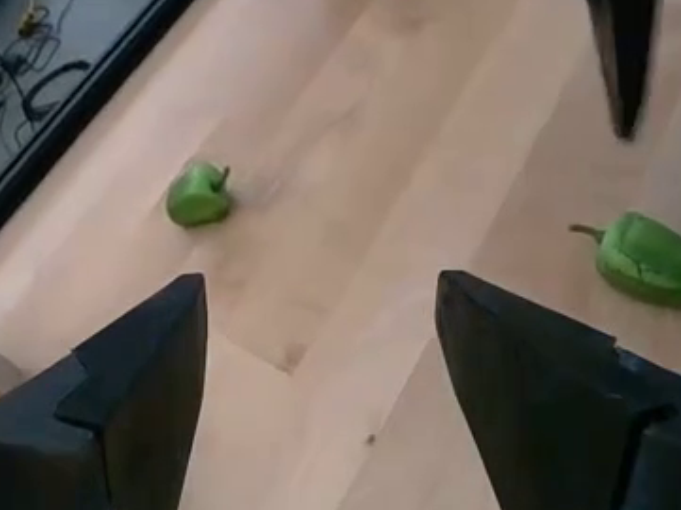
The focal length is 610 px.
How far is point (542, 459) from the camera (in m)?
0.07
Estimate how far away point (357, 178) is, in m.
0.32
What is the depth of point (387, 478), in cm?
23.0
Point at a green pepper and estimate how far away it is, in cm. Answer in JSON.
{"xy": [657, 267], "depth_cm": 21.4}
